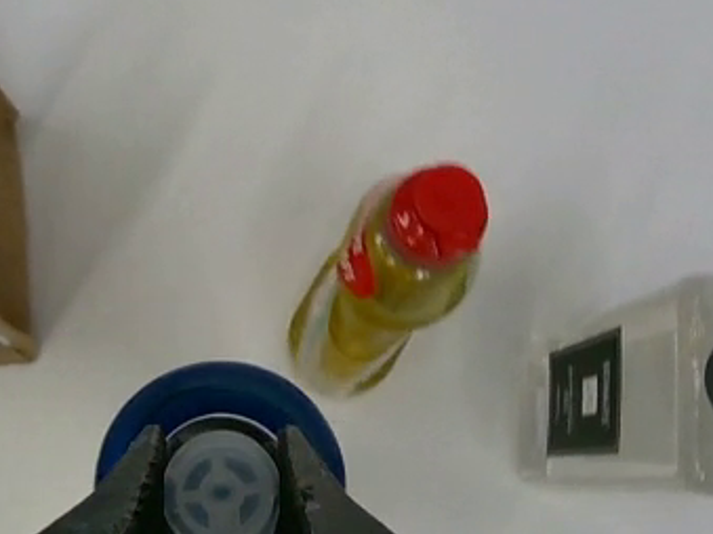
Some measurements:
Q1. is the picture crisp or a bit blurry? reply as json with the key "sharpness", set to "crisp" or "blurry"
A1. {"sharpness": "blurry"}

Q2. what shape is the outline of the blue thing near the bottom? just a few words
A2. round, like a circle

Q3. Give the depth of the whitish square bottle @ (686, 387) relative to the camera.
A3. 28.7 cm

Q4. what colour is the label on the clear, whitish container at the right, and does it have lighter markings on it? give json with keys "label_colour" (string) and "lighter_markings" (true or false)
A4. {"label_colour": "black", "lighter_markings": true}

